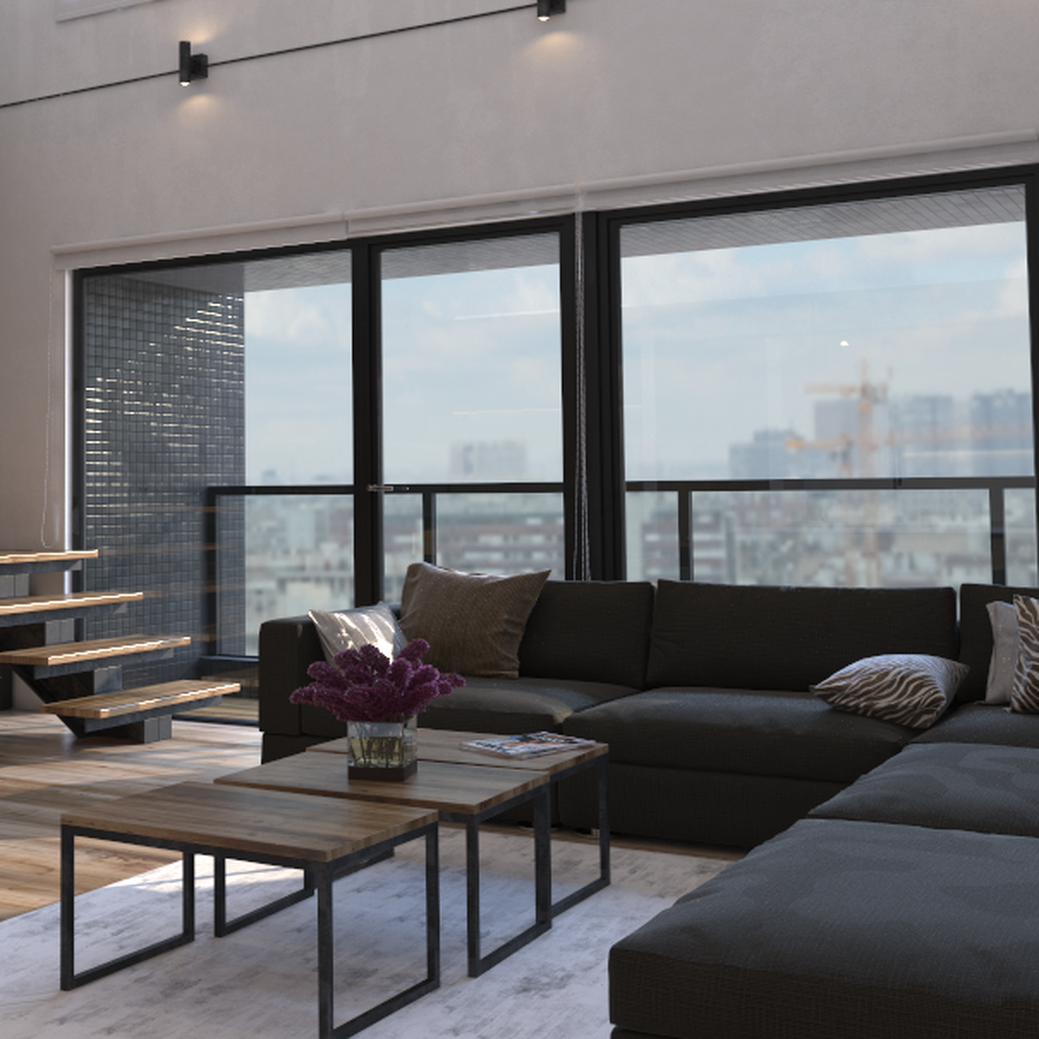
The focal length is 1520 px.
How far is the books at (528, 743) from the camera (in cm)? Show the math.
Edge pixels: (461, 748), (595, 742)
Actual size ≈ 33.5 cm
Size in the image = √((595 − 461)² + (748 − 742)²) = 134 px
Distance = focal length × actual size / size in the image = 1520 × 33.5 / 134 = 380.0 cm
